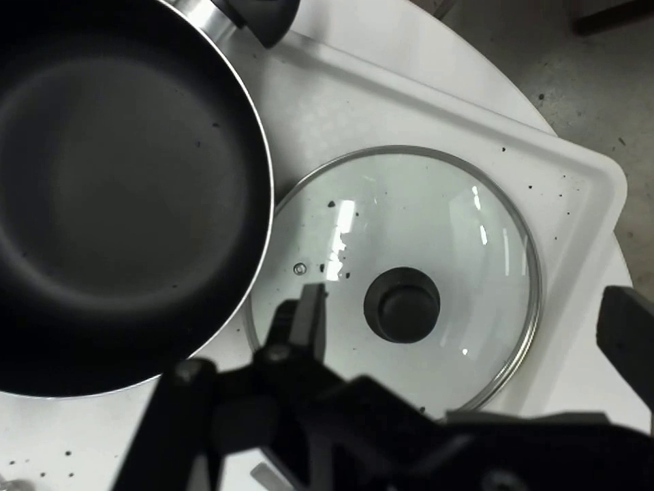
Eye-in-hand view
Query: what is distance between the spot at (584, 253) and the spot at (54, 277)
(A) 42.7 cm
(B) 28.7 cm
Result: (A)
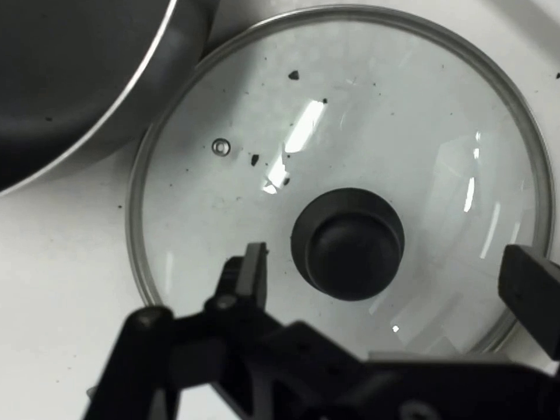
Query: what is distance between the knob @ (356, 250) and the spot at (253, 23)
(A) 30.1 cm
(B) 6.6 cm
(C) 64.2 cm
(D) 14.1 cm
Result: (D)
